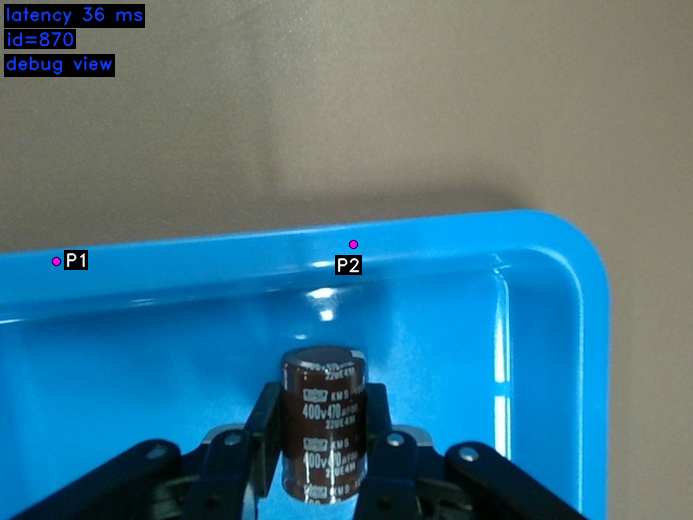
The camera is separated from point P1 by 114 mm.
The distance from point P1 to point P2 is 84 mm.
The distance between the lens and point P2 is 131 mm.
